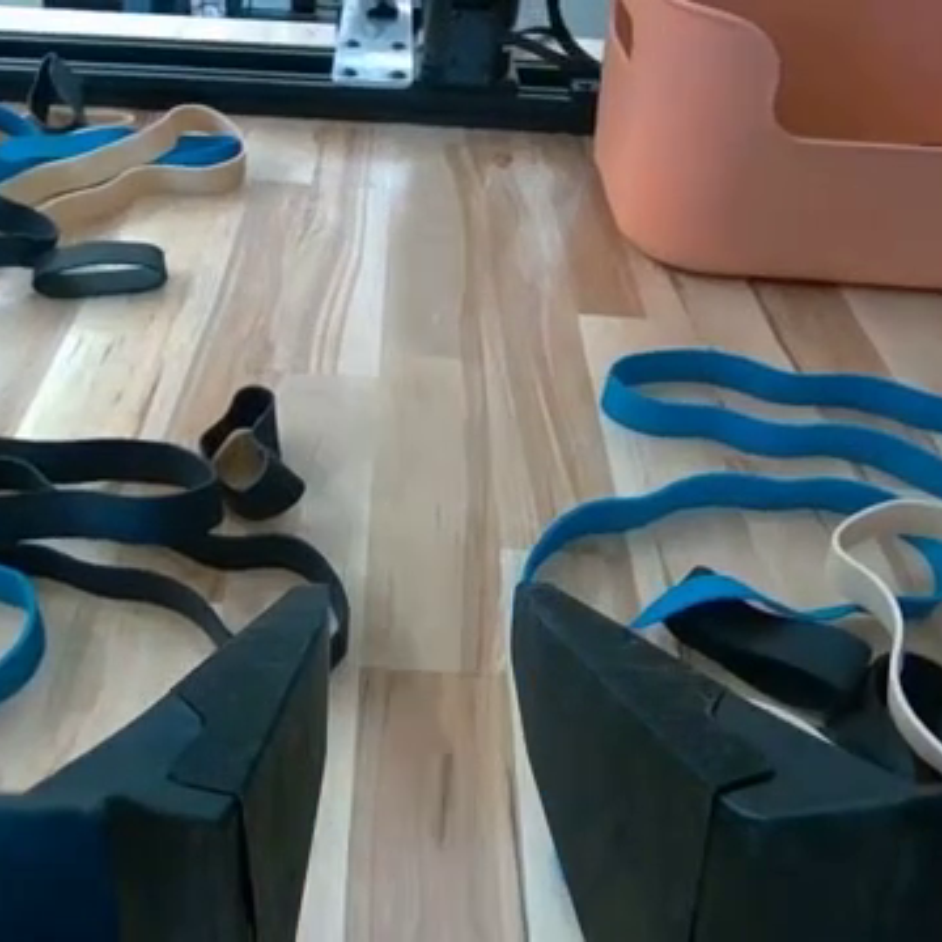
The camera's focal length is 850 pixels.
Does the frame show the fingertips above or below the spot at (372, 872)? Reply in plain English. The fingertips appear above the spot at (372, 872) in the frame.
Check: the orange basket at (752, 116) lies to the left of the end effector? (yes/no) No.
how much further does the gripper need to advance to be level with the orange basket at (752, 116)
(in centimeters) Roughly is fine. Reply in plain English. Counting only the direction the gripper points, the orange basket at (752, 116) is ahead of the jaw tips by 28 cm.
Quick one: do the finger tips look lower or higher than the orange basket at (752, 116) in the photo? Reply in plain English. The finger tips are lower in the photo.
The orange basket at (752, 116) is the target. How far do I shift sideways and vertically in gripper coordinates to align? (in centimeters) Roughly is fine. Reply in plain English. To center the orange basket at (752, 116) on the tool axis, the gripper moves 15 cm right and 8 cm up.
